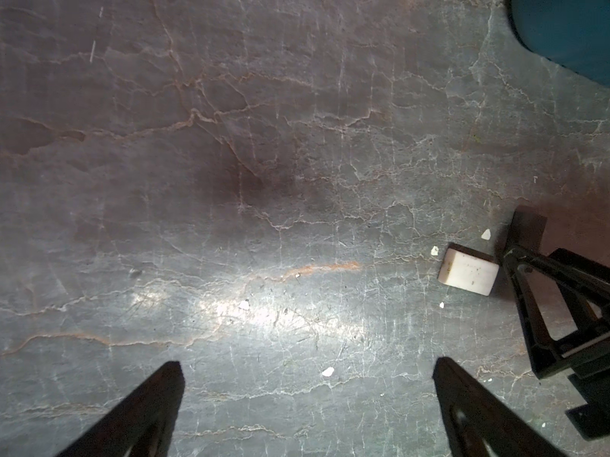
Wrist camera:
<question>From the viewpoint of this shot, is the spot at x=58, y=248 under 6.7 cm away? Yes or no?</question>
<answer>no</answer>
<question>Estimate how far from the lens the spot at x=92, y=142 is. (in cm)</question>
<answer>approximately 13.3 cm</answer>
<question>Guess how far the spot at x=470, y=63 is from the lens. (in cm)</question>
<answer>approximately 17.6 cm</answer>
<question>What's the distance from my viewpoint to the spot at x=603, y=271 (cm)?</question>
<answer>approximately 18.1 cm</answer>
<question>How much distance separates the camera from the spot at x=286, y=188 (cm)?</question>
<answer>approximately 16.0 cm</answer>
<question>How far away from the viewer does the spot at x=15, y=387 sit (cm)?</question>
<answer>approximately 14.3 cm</answer>
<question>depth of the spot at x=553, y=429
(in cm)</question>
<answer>approximately 26.6 cm</answer>
